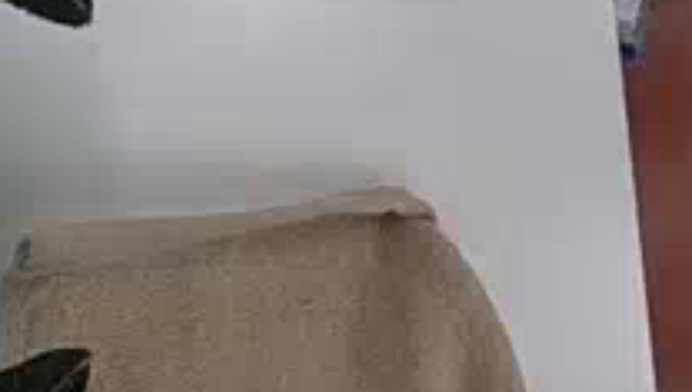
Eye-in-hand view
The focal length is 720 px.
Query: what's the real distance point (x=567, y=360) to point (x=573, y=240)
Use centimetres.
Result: 7.2 centimetres
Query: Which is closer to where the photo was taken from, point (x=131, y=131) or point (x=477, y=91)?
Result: point (x=131, y=131)
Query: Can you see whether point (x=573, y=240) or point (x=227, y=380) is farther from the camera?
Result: point (x=573, y=240)
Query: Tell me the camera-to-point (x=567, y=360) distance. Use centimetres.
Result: 42.9 centimetres
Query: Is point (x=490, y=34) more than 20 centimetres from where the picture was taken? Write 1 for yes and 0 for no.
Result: 1
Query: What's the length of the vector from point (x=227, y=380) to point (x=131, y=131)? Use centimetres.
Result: 9.9 centimetres
